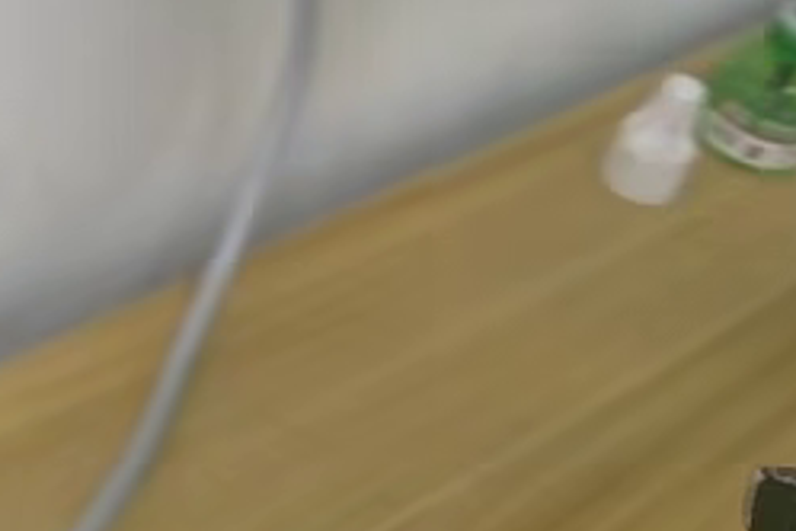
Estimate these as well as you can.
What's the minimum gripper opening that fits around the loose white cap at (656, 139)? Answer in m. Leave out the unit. 0.025
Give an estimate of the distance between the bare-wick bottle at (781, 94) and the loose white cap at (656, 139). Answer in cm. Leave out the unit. 5.4
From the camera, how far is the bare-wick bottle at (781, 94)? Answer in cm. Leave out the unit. 41.9
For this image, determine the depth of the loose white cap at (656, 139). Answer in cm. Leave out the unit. 40.3
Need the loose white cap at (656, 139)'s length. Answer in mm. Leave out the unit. 41
